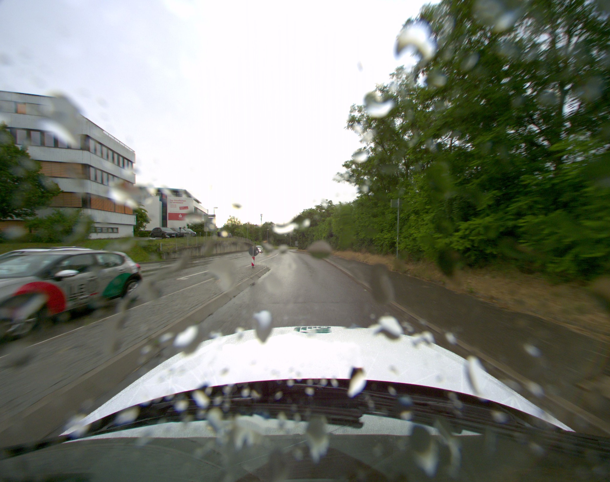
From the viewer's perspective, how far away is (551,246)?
4.71 meters

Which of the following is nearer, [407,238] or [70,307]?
[70,307]

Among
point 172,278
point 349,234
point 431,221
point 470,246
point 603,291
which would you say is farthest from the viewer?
point 349,234

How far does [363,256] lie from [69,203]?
32024 millimetres

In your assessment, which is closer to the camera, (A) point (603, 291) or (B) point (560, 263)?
(A) point (603, 291)

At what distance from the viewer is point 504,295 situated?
5088 millimetres

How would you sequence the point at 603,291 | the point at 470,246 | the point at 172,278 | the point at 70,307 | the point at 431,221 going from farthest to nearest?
the point at 172,278
the point at 431,221
the point at 470,246
the point at 70,307
the point at 603,291

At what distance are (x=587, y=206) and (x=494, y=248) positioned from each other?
2605 millimetres

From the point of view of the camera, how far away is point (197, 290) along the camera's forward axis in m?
6.79

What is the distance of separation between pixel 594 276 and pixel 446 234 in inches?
146

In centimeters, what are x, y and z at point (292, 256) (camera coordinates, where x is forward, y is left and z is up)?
(2670, 197, -199)

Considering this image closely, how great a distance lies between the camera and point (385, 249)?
1464 centimetres

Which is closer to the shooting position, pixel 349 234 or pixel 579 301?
pixel 579 301

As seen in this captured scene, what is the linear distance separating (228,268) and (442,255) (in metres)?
10.6

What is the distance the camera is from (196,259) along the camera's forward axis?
100 ft

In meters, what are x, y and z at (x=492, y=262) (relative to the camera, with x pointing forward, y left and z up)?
(6.61, -5.31, -0.65)

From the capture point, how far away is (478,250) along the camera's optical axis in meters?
7.10

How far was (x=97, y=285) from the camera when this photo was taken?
5336mm

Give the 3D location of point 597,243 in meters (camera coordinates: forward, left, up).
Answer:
(3.65, -4.61, -0.06)

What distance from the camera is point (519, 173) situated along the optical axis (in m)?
6.05

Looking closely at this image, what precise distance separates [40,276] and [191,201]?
60758 millimetres

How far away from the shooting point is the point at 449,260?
779 cm

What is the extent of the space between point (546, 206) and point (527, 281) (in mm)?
1758
